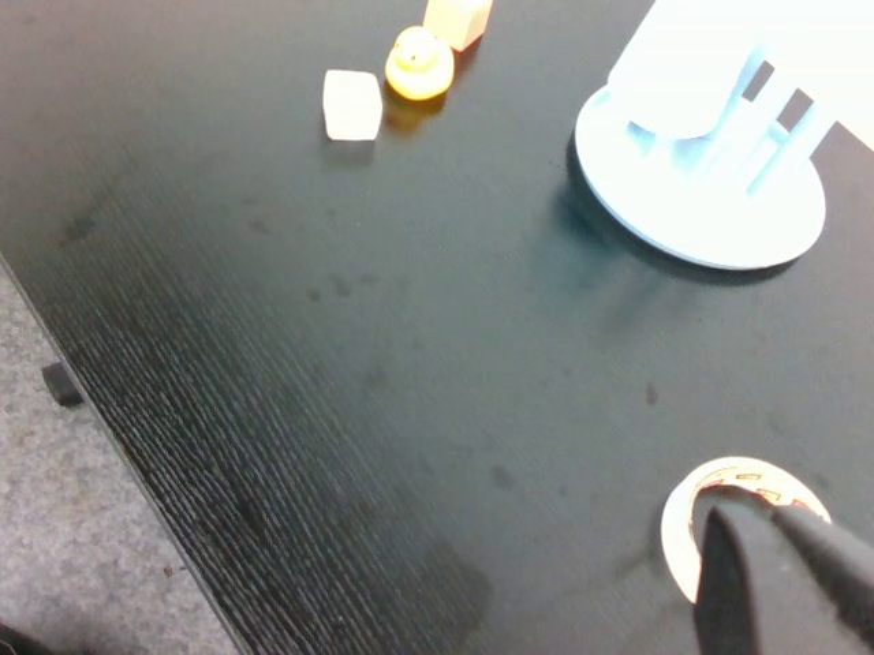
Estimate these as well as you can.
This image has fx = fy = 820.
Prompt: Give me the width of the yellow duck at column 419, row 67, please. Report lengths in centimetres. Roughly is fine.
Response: About 5 cm

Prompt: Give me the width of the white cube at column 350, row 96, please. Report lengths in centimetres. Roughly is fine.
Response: About 4 cm

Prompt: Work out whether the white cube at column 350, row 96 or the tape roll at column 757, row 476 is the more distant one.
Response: The white cube

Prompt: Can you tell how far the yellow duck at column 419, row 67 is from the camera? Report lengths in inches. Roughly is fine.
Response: About 24 in

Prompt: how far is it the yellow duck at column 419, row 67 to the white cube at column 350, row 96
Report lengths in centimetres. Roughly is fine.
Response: About 6 cm

